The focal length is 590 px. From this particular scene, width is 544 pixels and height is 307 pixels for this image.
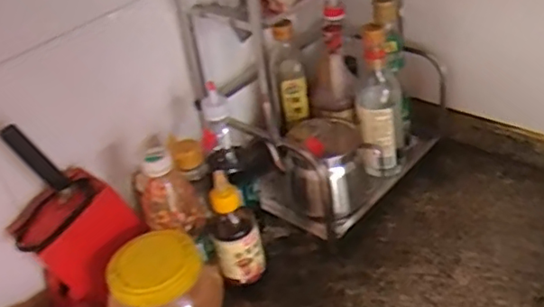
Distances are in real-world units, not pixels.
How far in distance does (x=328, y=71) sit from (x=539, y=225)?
37.9cm

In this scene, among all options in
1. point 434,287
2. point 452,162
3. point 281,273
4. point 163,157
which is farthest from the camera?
point 452,162

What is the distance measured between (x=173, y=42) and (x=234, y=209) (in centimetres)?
29.0

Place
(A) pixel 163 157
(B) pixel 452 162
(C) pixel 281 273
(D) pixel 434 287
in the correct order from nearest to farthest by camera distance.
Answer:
(A) pixel 163 157 < (D) pixel 434 287 < (C) pixel 281 273 < (B) pixel 452 162

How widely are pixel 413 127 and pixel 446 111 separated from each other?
2.37 inches

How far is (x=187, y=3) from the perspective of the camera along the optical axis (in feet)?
2.55

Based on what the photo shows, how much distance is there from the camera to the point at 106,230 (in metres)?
0.71

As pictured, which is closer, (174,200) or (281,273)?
(174,200)

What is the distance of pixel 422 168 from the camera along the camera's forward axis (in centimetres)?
91.4

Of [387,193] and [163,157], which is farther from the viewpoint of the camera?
[387,193]

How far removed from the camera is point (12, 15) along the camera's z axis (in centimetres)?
76.0

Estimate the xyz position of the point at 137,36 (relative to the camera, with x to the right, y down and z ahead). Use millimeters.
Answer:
(-181, -159, 819)

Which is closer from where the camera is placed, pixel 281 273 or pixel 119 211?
pixel 119 211

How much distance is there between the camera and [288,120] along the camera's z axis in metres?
0.91

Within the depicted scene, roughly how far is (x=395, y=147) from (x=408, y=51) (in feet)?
0.55

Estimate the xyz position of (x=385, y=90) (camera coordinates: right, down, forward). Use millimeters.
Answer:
(166, -91, 850)

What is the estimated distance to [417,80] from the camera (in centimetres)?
93.1

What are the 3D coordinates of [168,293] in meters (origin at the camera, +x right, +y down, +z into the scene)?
(-0.104, 0.143, 0.621)

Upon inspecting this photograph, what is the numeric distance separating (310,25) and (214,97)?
32.6cm

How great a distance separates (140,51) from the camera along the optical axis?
0.84 metres

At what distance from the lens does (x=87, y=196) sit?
0.69 meters

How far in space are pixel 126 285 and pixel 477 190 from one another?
20.59 inches

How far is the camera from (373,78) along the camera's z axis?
0.84 meters
